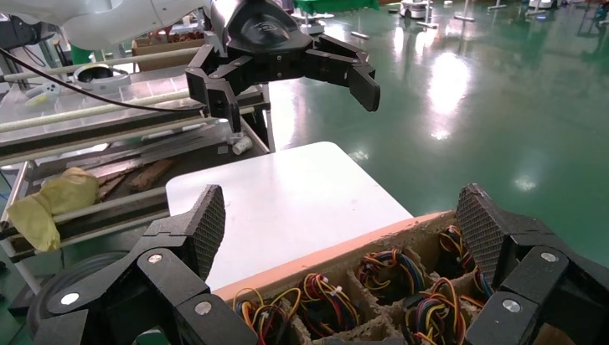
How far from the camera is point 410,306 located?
1.333ft

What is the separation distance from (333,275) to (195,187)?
676mm

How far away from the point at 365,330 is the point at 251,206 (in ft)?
1.946

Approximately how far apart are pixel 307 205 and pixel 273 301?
1.665 ft

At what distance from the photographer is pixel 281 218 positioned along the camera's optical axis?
900 millimetres

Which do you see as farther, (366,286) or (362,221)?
(362,221)

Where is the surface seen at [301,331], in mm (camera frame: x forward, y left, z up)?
(395, 4, -173)

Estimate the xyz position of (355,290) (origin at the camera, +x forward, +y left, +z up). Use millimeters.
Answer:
(458, -65, -149)

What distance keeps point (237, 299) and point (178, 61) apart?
1.598 m

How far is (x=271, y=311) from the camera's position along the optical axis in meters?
0.413

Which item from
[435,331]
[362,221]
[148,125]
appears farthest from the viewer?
[148,125]

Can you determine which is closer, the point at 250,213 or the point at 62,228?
the point at 250,213

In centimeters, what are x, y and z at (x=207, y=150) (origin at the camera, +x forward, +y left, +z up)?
(176.5, 46.4, 10.5)

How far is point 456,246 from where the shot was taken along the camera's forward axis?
18.78 inches

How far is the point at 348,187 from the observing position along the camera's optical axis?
988 mm

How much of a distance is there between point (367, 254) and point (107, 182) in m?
1.504

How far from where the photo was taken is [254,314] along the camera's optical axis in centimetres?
41.1

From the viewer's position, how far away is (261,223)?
2.922ft

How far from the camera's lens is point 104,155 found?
5.859 ft

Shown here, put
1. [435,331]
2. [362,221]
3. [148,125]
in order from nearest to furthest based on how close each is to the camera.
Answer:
[435,331] < [362,221] < [148,125]

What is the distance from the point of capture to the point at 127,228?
150.1cm

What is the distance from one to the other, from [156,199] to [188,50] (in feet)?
2.394

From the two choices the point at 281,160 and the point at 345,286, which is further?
the point at 281,160
